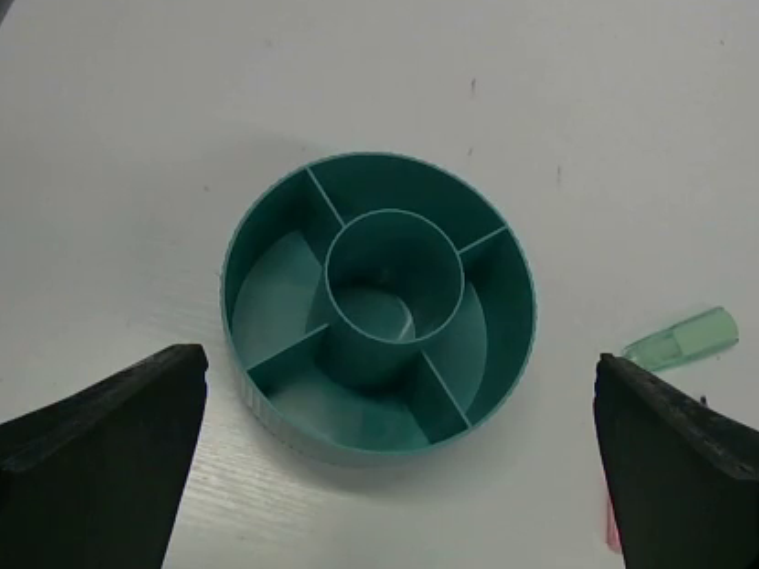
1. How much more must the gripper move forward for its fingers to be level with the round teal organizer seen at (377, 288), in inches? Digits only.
7.1
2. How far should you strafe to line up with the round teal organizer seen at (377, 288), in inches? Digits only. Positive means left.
+0.9
